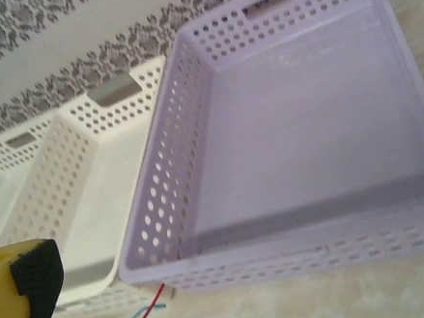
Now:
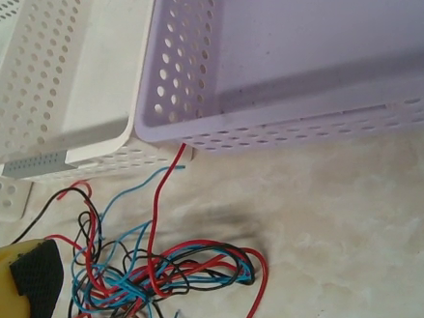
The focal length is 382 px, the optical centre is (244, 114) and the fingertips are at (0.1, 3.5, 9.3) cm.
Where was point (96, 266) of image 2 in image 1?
out of view
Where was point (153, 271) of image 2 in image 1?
out of view
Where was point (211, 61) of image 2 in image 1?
[191, 205]
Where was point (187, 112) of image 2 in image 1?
[168, 253]
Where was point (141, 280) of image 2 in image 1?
out of view
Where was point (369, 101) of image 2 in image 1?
[313, 242]
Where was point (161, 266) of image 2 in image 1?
out of view
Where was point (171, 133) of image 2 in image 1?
[150, 275]
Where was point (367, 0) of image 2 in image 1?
[317, 151]
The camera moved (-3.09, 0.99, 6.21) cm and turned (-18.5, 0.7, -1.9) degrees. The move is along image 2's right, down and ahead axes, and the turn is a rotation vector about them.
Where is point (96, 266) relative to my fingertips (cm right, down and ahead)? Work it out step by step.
Same point in image 1: out of view, so can't triangulate
Estimated depth ≈ 30.9 cm
Right of the camera ≈ -12.2 cm
Down from the camera ≈ 12.4 cm
From the fingertips = (right, down, depth) - fingertips = (-12.2, 12.4, 30.9) - (0.1, 3.5, 9.3) = (-12.3, 8.9, 21.6) cm
Would closing now pinch that exact spot? no
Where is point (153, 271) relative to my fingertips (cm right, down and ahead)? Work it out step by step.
Same point in image 1: out of view, so can't triangulate
Estimated depth ≈ 26.0 cm
Right of the camera ≈ -6.3 cm
Down from the camera ≈ 10.8 cm
From the fingertips = (right, down, depth) - fingertips = (-6.3, 10.8, 26.0) - (0.1, 3.5, 9.3) = (-6.4, 7.3, 16.7) cm
Would closing now pinch that exact spot? no
